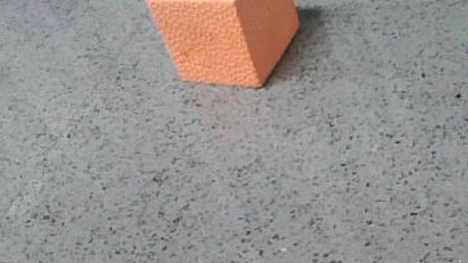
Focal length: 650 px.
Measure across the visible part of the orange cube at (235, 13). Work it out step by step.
Physical span ≈ 8.9 cm
Endpoints: (153, 13), (297, 13)
Apparent span = 297 - 153 = 144 px
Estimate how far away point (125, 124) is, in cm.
40.1
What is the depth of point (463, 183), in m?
0.308
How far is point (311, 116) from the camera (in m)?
0.365
